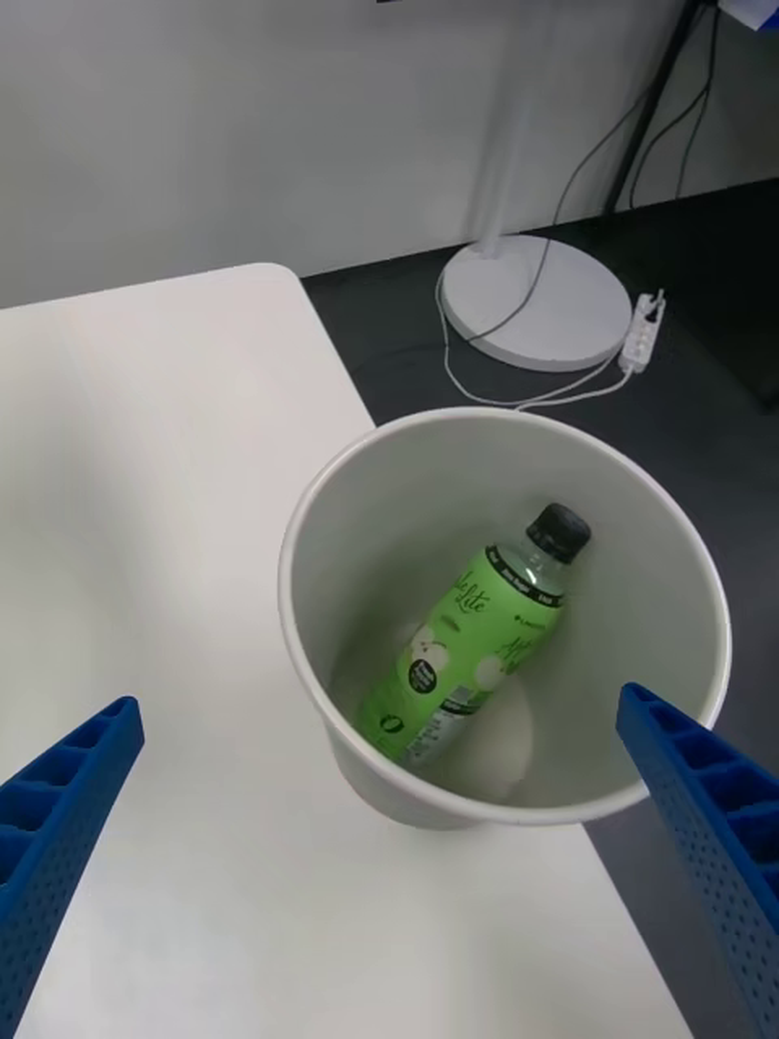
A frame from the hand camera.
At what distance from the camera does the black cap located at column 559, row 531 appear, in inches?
~14.1 in
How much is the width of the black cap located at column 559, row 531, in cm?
~3.0 cm
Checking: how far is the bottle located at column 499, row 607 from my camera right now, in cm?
~36.1 cm
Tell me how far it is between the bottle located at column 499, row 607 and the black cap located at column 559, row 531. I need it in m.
~0.054 m
